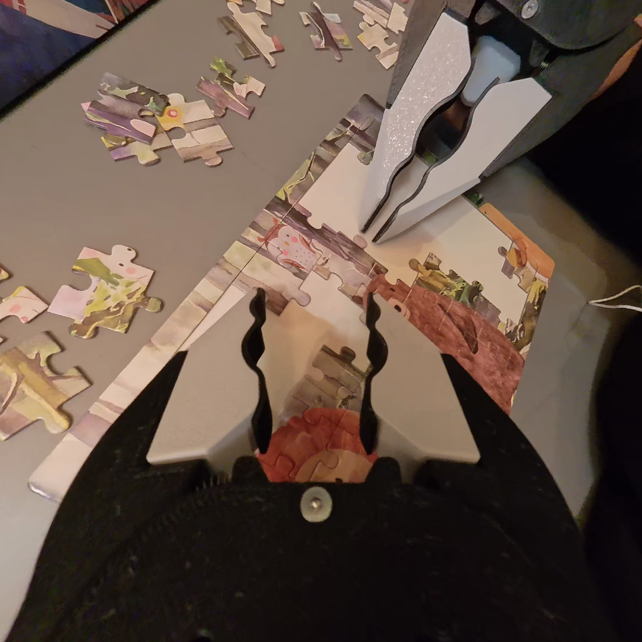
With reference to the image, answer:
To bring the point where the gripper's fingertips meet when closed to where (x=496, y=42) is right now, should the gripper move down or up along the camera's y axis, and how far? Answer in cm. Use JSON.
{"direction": "up", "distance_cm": 12.3}

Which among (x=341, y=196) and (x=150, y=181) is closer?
(x=150, y=181)

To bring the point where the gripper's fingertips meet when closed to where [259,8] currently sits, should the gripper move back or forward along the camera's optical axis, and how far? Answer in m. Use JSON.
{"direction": "forward", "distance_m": 0.038}

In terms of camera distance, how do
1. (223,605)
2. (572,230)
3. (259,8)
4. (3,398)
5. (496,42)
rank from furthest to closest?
(572,230)
(259,8)
(496,42)
(3,398)
(223,605)

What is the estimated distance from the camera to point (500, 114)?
130 millimetres

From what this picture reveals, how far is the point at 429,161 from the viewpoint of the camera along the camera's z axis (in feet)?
0.703

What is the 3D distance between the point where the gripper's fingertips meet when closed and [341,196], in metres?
0.078

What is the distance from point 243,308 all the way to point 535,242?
0.261m

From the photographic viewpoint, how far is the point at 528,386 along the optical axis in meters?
0.203

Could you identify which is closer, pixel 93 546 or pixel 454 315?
pixel 93 546

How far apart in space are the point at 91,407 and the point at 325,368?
0.111 metres

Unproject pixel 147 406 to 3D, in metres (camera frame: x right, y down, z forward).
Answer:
(-0.047, 0.023, 0.073)

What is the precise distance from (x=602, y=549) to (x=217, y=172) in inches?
13.68

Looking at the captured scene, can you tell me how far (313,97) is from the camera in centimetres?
19.2

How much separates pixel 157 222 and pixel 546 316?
29.0cm

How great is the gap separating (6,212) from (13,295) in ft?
0.131

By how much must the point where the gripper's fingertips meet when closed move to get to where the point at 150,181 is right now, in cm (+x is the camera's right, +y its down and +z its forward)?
(-9.2, -6.1, -0.7)

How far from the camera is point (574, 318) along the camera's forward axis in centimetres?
23.4

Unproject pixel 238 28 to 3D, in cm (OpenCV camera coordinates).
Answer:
(-5.6, -19.7, 18.2)

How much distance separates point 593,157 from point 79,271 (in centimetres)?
37.8

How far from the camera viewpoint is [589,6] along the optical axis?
0.358 feet

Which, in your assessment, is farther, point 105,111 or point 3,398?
point 105,111

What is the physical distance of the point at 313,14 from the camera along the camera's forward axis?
206 millimetres

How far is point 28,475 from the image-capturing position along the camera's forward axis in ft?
0.358

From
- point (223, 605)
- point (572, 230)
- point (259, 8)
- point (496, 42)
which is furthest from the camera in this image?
point (572, 230)

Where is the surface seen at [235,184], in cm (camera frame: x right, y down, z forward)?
(-5.1, -8.2, 16.2)

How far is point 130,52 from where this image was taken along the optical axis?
0.155 metres
